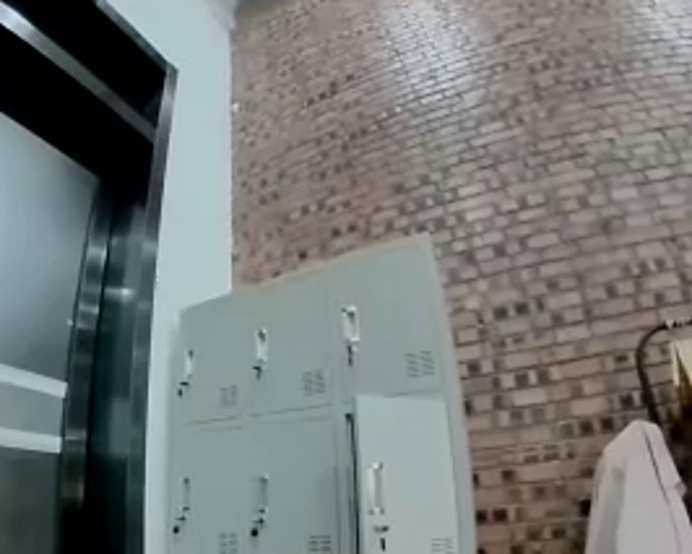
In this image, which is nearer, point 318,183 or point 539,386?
point 539,386

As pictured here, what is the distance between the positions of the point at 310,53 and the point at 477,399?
2.372 m

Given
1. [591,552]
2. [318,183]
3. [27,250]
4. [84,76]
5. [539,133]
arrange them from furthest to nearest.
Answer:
1. [318,183]
2. [539,133]
3. [84,76]
4. [27,250]
5. [591,552]

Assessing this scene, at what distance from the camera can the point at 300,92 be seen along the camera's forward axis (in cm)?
241.0

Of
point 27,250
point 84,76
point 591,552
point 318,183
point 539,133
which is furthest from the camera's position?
point 318,183

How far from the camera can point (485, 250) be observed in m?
1.542

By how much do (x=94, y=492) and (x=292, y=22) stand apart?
130.24 inches

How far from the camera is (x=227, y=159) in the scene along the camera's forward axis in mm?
2275

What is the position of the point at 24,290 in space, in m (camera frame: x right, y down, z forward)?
(-1.021, -0.011, 1.016)

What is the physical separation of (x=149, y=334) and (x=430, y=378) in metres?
0.907

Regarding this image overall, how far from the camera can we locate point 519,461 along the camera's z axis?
3.809 ft

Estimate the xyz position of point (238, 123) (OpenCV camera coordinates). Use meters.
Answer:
(-0.655, -1.013, 2.501)

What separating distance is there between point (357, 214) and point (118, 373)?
3.975 feet

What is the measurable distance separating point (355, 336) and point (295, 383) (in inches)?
8.42

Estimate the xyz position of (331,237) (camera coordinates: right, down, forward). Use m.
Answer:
(-0.062, -0.176, 1.816)

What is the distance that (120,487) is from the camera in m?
0.907

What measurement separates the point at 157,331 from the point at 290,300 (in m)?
0.492

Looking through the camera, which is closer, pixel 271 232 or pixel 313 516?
pixel 313 516

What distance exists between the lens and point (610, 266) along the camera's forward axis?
1.357 metres

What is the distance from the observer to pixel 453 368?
0.962 m

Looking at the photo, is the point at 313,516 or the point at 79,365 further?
the point at 79,365

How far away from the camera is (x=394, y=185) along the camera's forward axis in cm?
183.2

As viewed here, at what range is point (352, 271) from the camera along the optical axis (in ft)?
3.890
